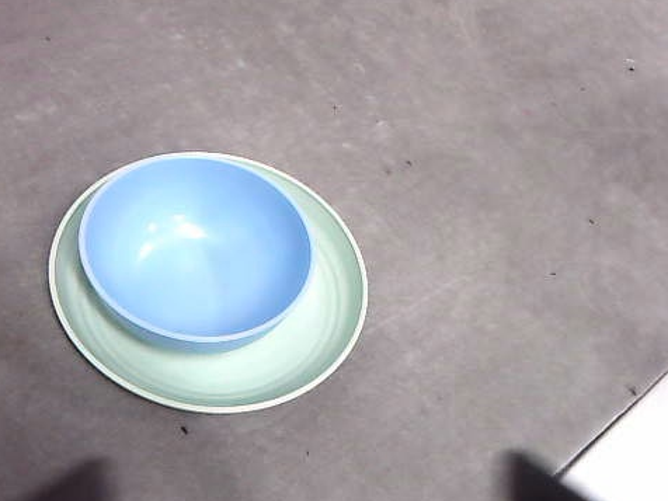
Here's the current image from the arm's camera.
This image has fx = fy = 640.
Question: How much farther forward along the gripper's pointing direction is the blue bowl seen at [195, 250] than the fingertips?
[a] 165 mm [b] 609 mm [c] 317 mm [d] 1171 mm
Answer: [c] 317 mm

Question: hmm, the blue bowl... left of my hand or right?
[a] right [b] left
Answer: [b] left

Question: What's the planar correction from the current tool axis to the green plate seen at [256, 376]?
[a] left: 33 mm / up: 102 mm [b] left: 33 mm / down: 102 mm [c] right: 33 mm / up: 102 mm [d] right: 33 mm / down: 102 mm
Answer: [b] left: 33 mm / down: 102 mm

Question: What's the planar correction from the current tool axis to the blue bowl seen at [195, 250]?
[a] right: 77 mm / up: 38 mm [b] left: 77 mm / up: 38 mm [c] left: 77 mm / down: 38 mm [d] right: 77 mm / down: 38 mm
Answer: [c] left: 77 mm / down: 38 mm

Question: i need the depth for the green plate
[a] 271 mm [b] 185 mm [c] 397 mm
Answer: [c] 397 mm

